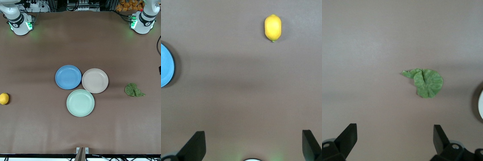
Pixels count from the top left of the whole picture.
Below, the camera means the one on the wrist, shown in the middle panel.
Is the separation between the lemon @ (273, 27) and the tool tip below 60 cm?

Yes.

